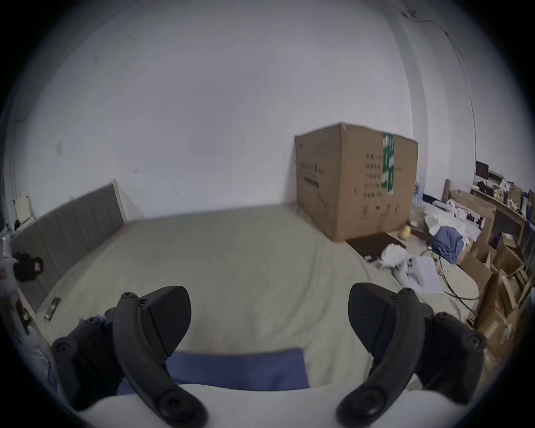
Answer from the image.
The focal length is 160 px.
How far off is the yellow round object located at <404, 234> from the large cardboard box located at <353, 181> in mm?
423
